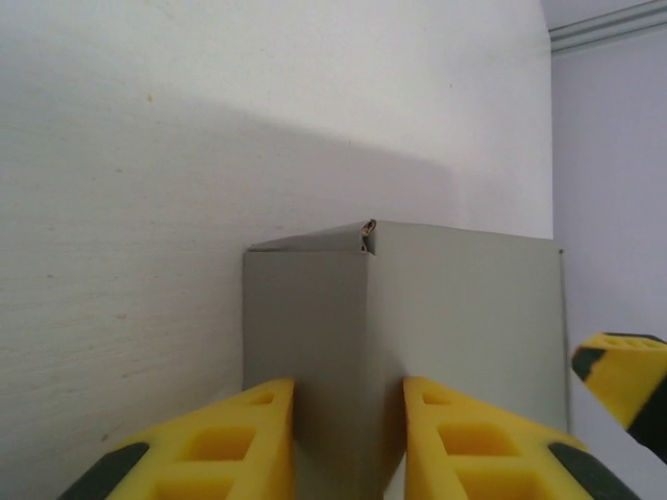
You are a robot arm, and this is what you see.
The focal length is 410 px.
Of the box near (459,314) and pixel (65,227), which sits deeper in the scene?
the box near (459,314)
Checking: how far is pixel (493,285) from my camera right now (cm)? Roughly is fine.
11cm
Is pixel (651,205) farther from the camera than pixel (195,31), or is it the other way around?
pixel (651,205)
Q: distance between the box near (459,314) and pixel (651,205) (cm)? Roughly is fine.
67cm
Let me know the depth of pixel (437,198). (Unit: cm) Roughly is fine.
23cm
Which of pixel (251,398) or pixel (598,89) is the shorter distance from the camera?
pixel (251,398)
How much distance lies between pixel (437,198) and pixel (65,227), point to point (cm)? Roughly is fine.
20cm
